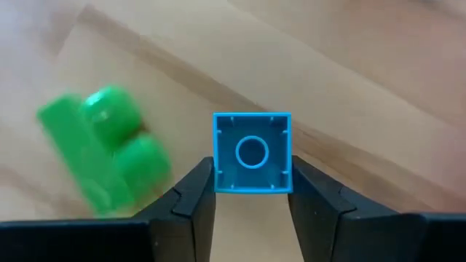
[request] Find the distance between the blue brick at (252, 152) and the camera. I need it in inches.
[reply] About 3.8 inches.
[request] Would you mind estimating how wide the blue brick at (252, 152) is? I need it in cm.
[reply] About 3.0 centimetres.
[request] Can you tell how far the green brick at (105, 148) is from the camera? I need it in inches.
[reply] About 4.6 inches.
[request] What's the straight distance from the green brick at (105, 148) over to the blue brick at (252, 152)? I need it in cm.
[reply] About 7.3 centimetres.
